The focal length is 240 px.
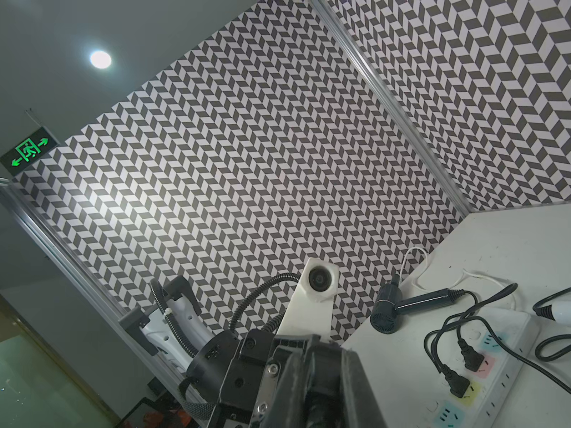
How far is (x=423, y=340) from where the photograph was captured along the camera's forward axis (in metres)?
0.447

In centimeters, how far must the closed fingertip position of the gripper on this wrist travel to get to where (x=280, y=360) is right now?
9.2

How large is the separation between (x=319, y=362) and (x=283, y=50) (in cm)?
83.9

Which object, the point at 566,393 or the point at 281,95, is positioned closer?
the point at 566,393

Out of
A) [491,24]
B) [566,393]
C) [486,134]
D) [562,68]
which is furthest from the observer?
[486,134]

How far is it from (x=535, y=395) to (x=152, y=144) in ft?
2.899

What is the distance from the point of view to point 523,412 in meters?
0.247

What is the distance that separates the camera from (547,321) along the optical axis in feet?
0.979

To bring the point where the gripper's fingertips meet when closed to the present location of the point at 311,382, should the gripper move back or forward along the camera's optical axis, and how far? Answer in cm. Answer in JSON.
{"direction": "back", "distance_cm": 2.1}

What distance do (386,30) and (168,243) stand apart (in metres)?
0.789

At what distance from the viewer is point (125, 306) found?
2.201 feet

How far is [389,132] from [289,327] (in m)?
0.737

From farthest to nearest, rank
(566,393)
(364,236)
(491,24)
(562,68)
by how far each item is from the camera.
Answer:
1. (364,236)
2. (491,24)
3. (562,68)
4. (566,393)

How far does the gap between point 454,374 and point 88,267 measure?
32.84 inches

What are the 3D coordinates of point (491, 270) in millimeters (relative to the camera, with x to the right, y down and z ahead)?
(435, 110, 456)

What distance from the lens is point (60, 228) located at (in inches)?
26.65

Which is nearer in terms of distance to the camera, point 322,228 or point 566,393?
point 566,393

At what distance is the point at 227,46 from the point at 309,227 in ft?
1.799

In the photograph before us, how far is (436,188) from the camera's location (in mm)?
752

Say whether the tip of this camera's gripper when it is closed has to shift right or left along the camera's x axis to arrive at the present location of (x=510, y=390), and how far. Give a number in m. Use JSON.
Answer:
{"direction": "right", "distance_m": 0.273}

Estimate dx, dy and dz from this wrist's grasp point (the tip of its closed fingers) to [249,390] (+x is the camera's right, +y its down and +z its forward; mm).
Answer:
(-39, 55, 67)

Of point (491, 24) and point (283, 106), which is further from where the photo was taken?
point (283, 106)

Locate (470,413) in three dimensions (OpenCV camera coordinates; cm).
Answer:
(23.4, 23.6, 26.9)

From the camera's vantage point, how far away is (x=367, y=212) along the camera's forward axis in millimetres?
734

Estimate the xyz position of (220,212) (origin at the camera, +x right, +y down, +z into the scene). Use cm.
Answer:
(-17.7, -0.1, 69.8)

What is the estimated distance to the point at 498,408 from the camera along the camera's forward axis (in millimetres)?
260

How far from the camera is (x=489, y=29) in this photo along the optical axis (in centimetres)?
42.5
